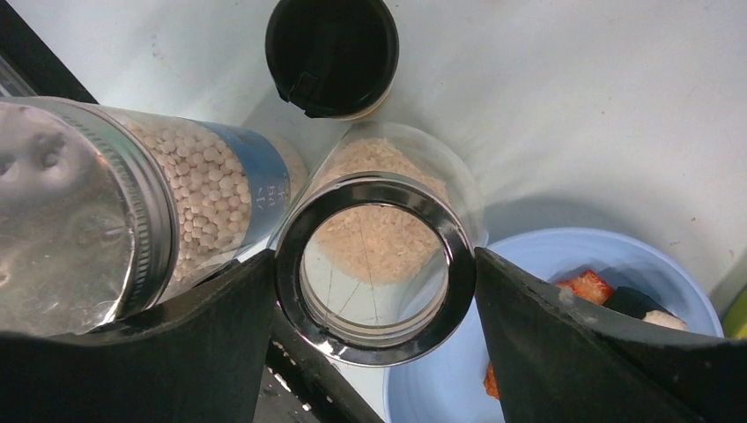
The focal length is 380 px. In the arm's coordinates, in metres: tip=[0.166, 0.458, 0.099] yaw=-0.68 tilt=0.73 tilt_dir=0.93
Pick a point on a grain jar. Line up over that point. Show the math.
Grain jar: pixel (374, 256)
Spot straight below the gripper: (381, 221)
Offset right in the picture ≈ -0.004 m
Offset up in the picture ≈ -0.022 m
Picture right, in the arm's axes = (cos(yaw), sin(yaw)) = (cos(-0.68), sin(-0.68)) = (0.778, -0.629)
Picture up, in the arm's axes = (-sin(yaw), cos(yaw)) = (0.629, 0.778)
Move = offset right × picture right + offset up × picture up = -0.004 × (0.778, -0.629) + (-0.022) × (0.629, 0.778) = (-0.017, -0.015) m
Goal = tip + move = (0.166, 0.458) + (-0.017, -0.015) = (0.149, 0.443) m
Distance to move = √((-0.017)² + (-0.015)²) = 0.023 m
Lined up before the move (within 0.02 m)? 0.023 ≥ 0.02, so no
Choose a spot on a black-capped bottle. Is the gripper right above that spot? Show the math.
Black-capped bottle: pixel (333, 53)
Spot straight below the gripper: (381, 221)
Offset right in the picture ≈ -0.011 m
Offset up in the picture ≈ 0.069 m
Picture right, in the arm's axes = (cos(yaw), sin(yaw)) = (cos(-0.68), sin(-0.68)) = (0.778, -0.629)
Picture up, in the arm's axes = (-sin(yaw), cos(yaw)) = (0.629, 0.778)
Move = offset right × picture right + offset up × picture up = -0.011 × (0.778, -0.629) + 0.069 × (0.629, 0.778) = (0.035, 0.061) m
Goal = tip + move = (0.166, 0.458) + (0.035, 0.061) = (0.201, 0.519) m
Distance to move = √(0.035² + 0.061²) = 0.070 m
Lined up (within 0.02 m)? 0.070 ≥ 0.02, so no
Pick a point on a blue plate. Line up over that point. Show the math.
Blue plate: pixel (546, 264)
Spot straight below the gripper: (381, 221)
Offset right in the picture ≈ 0.100 m
Offset up in the picture ≈ -0.026 m
Picture right, in the arm's axes = (cos(yaw), sin(yaw)) = (cos(-0.68), sin(-0.68)) = (0.778, -0.629)
Picture up, in the arm's axes = (-sin(yaw), cos(yaw)) = (0.629, 0.778)
Move = offset right × picture right + offset up × picture up = 0.100 × (0.778, -0.629) + (-0.026) × (0.629, 0.778) = (0.061, -0.083) m
Goal = tip + move = (0.166, 0.458) + (0.061, -0.083) = (0.227, 0.375) m
Distance to move = √(0.061² + (-0.083)²) = 0.103 m
Lined up before the move (within 0.02 m)? 0.103 ≥ 0.02, so no
